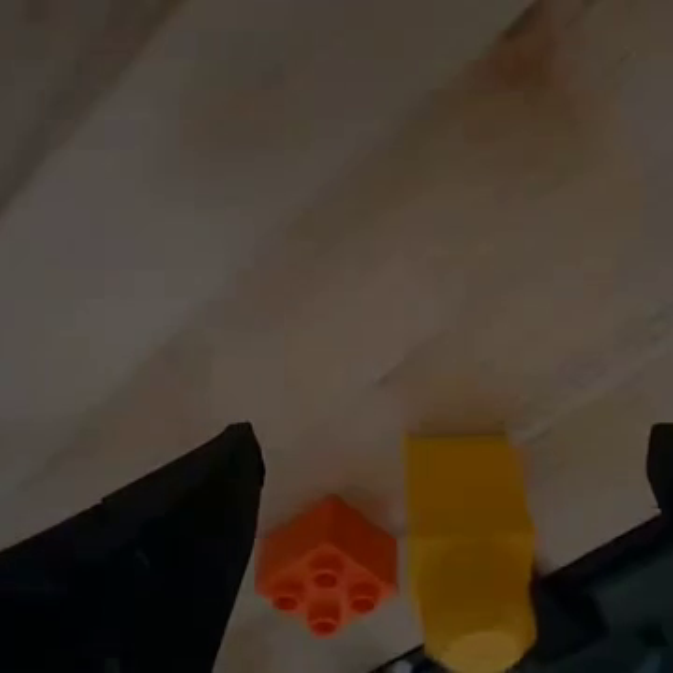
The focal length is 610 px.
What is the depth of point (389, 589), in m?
0.185
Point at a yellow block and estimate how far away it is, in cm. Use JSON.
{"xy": [468, 541], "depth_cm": 14.9}
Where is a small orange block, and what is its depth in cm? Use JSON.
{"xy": [329, 565], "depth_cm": 17.5}
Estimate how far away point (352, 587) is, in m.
0.183
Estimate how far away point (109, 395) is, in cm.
16.7
